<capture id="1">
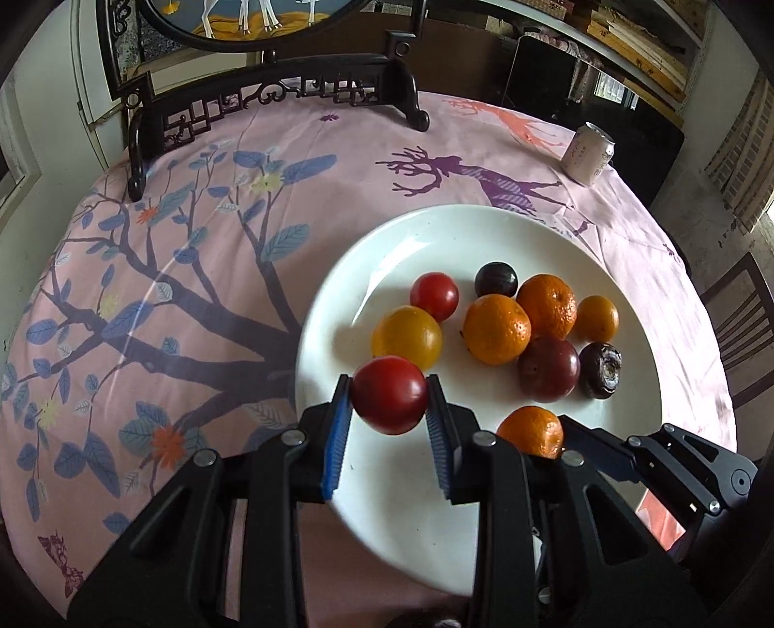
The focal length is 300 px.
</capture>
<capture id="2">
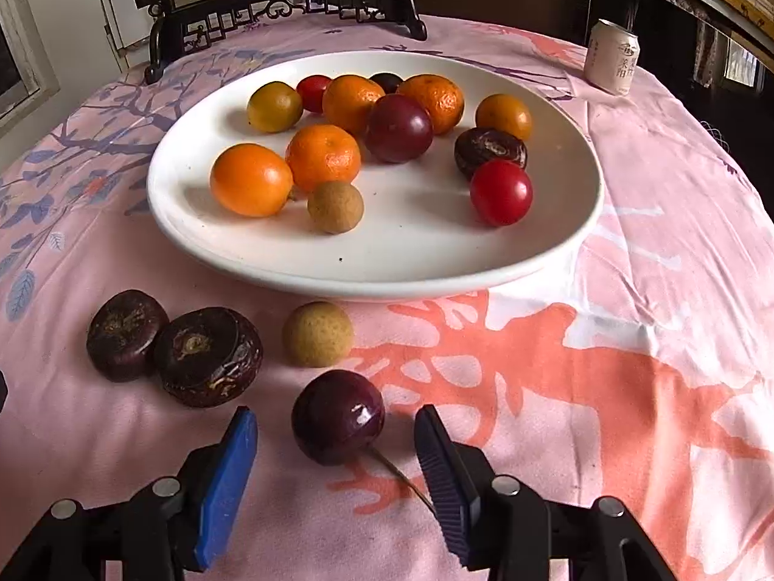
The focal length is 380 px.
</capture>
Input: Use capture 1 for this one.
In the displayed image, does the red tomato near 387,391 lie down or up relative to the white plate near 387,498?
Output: up
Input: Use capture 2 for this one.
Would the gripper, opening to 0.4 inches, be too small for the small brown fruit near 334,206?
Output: yes
